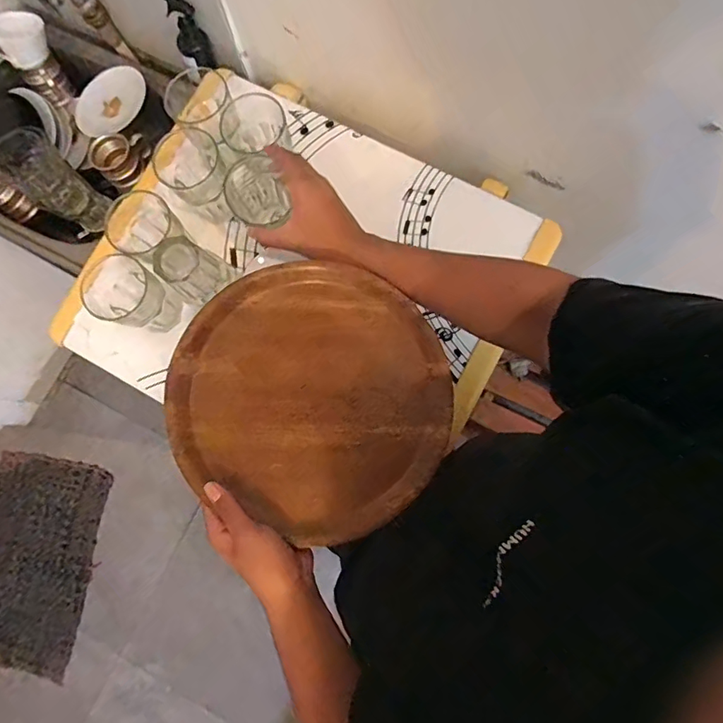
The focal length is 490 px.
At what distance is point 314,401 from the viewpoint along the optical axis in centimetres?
53.7

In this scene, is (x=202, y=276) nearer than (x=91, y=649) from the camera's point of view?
Yes

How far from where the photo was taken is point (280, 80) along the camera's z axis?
833mm

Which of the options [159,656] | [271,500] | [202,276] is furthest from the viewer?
[159,656]

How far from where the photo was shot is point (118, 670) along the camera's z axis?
1.416m

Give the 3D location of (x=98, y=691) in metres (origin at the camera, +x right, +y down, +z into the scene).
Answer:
(-0.751, 0.942, 1.412)

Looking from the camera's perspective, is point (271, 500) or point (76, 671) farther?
point (76, 671)

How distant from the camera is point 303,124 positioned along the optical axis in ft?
2.554

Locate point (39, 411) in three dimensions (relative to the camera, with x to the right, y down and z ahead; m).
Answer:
(-0.987, 0.153, 1.519)

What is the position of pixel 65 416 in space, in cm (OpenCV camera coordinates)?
(-91.5, 17.1, 153.0)

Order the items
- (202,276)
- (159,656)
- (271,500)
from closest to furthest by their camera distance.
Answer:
(271,500), (202,276), (159,656)

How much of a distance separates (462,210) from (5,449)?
155.9 centimetres

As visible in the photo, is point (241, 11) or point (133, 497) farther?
point (133, 497)

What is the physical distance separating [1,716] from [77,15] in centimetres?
178.7

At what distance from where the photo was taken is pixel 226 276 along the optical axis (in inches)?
27.71

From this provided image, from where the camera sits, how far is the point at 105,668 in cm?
142.3

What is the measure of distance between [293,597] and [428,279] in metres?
0.346

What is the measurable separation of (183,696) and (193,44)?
1549mm

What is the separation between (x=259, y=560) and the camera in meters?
0.467

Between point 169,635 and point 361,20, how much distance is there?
1550 millimetres

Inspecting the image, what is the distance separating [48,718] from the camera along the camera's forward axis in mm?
1407

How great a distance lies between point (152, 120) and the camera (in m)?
0.877

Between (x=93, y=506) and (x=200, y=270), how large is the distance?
117.1cm
